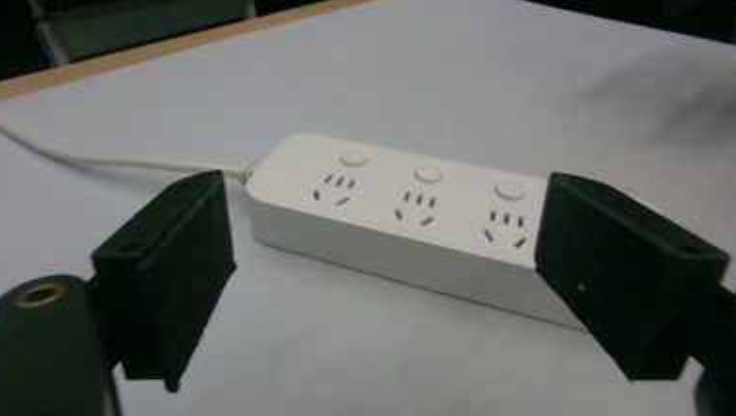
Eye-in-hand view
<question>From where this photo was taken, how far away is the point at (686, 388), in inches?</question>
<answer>6.7 in</answer>
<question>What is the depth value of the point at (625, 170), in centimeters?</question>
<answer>29.0 cm</answer>
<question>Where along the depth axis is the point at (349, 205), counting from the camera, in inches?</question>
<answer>8.2 in</answer>
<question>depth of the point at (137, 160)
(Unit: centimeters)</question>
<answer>25.9 cm</answer>
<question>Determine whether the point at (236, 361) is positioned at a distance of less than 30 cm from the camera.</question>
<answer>yes</answer>
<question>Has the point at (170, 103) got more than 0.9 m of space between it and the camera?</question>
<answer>no</answer>
